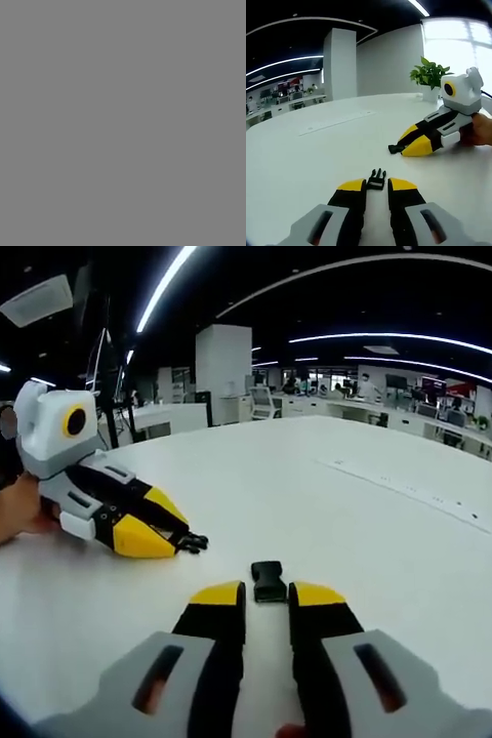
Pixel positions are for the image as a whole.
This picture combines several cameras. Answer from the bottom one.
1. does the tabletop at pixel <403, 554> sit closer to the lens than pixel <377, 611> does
No
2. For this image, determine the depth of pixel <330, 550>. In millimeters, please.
155 millimeters
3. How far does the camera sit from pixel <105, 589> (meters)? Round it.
0.13 meters
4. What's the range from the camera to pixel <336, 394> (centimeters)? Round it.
306 centimeters
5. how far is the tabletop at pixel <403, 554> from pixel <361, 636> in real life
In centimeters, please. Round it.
12 centimeters
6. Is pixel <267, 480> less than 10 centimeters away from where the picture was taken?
No
